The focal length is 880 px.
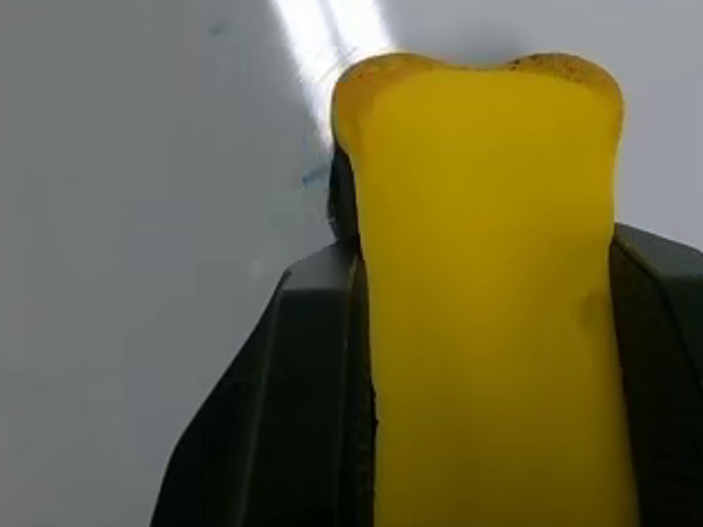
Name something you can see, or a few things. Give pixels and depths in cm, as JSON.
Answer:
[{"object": "yellow eraser", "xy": [490, 390], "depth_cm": 8.5}]

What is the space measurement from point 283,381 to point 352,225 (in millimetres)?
31

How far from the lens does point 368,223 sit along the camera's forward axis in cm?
9.2

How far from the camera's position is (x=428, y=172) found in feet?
0.304

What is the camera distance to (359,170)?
0.093 metres

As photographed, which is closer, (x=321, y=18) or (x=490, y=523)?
(x=490, y=523)

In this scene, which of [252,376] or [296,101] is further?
[296,101]

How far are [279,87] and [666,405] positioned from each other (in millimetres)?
63

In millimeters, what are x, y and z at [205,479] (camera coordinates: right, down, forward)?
(-11, 16, 67)

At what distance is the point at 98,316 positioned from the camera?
10.7 cm

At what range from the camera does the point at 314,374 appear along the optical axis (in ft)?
0.236

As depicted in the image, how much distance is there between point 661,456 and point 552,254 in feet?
0.078

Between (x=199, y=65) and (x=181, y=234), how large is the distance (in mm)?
22

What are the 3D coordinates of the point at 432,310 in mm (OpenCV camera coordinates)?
(8, 5, 88)

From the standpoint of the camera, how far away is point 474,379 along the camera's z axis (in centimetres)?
8.5

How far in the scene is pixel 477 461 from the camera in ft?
0.272

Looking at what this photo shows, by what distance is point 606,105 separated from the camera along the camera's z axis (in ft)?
0.316
